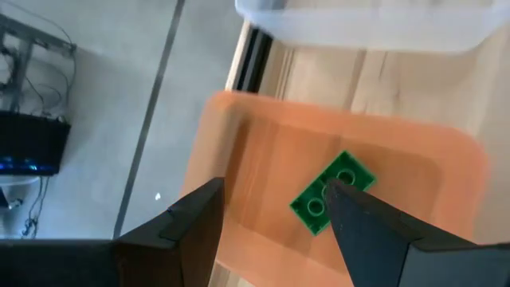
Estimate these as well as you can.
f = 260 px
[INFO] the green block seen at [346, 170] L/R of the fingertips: Right
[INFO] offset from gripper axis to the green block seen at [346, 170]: 0.055m right, 0.025m down
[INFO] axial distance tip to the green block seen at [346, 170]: 0.074m
